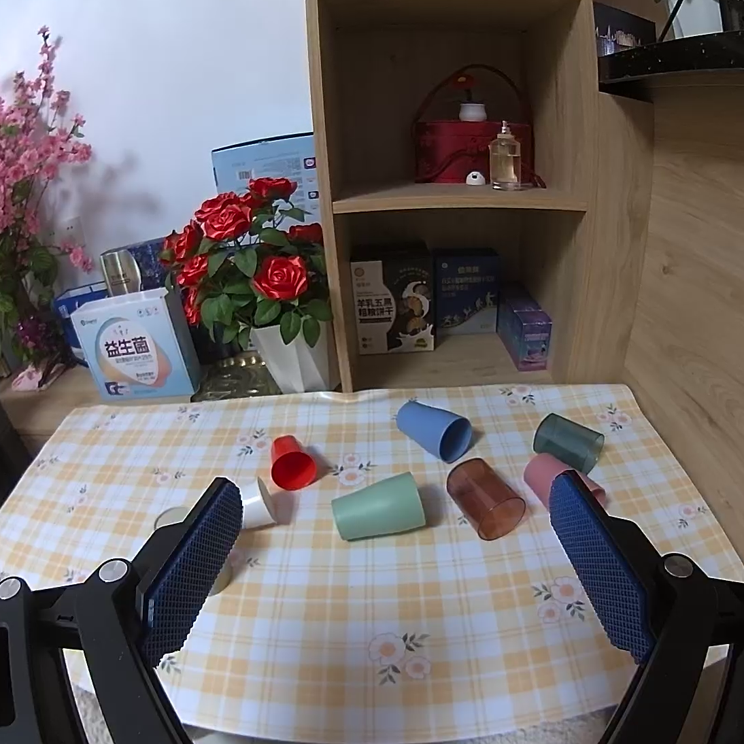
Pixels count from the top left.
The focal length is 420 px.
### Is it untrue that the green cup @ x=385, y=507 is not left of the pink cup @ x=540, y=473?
Yes.

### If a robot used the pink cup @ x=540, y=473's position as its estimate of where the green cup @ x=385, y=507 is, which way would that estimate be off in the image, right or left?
Right.

